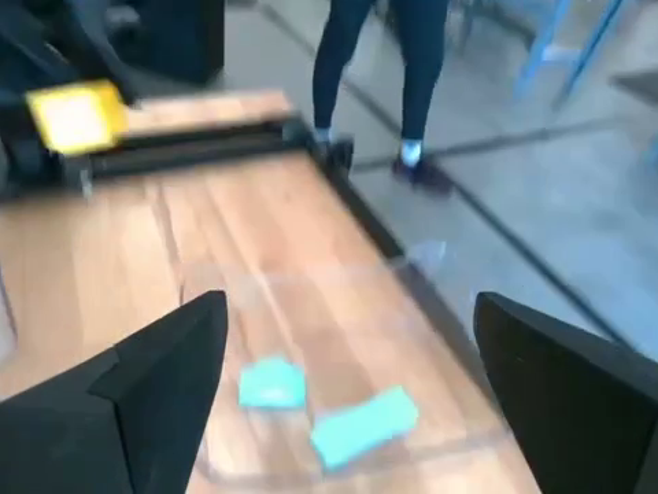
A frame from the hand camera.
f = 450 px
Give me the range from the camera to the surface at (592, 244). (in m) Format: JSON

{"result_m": 2.011}

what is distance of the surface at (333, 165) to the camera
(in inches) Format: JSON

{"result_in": 24.6}

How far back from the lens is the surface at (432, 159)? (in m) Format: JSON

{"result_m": 2.279}

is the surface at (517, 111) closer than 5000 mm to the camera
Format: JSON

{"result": true}

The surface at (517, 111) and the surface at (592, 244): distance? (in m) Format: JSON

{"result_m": 1.198}

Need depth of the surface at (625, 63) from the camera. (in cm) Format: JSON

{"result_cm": 385.8}

